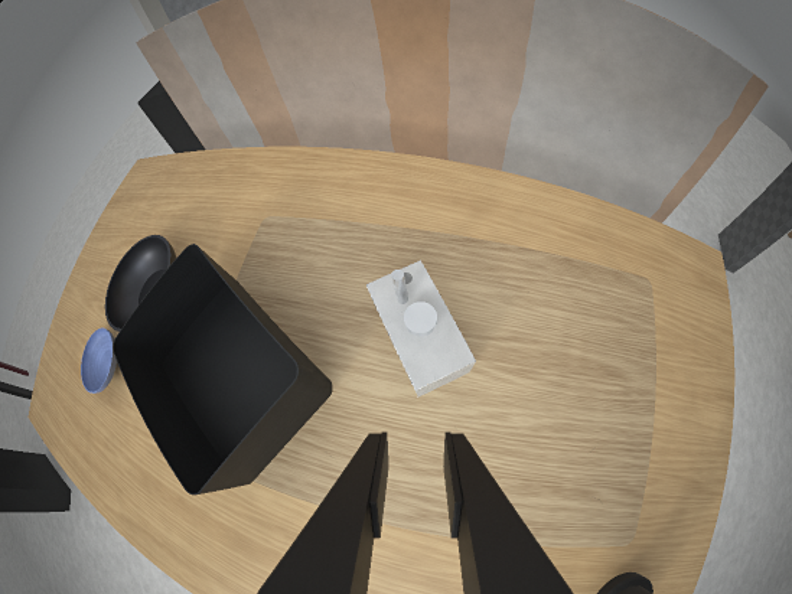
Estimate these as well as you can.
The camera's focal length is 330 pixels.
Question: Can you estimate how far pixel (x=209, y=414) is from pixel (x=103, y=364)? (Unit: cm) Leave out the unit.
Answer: 29.6

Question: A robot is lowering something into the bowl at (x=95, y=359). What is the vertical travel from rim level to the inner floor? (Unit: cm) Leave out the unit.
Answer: 2.8

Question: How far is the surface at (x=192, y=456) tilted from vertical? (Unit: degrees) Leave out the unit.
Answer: 0

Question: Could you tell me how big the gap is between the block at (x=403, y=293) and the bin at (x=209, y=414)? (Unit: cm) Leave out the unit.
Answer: 8.4

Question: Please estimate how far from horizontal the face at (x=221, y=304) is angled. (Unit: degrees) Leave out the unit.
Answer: 1

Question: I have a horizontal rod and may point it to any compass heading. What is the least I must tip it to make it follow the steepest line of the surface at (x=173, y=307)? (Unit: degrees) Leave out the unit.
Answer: 90

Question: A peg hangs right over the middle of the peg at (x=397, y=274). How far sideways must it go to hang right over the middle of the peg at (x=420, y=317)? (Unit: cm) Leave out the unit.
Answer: 3.0

